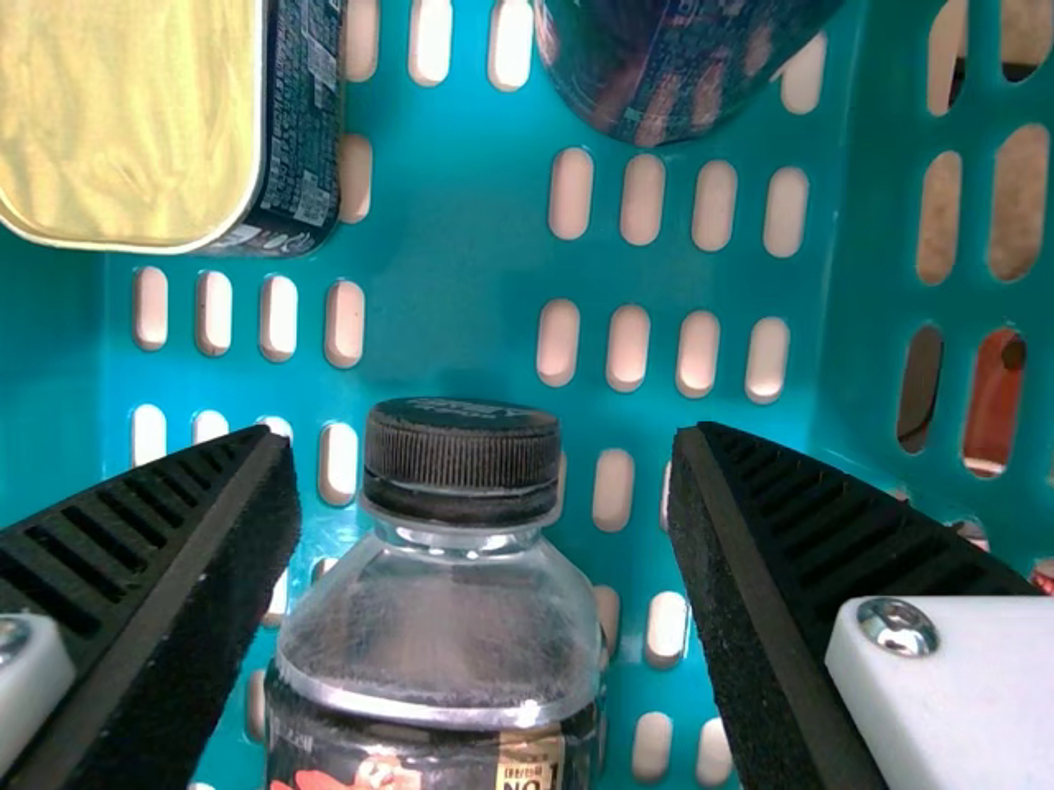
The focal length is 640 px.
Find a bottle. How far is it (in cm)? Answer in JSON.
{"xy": [437, 665], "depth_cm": 11.0}
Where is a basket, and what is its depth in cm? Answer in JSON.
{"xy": [129, 354], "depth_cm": 17.2}
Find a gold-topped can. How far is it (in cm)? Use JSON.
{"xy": [170, 127], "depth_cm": 11.5}
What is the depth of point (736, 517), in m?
0.093
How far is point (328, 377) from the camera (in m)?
0.171
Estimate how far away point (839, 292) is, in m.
0.158
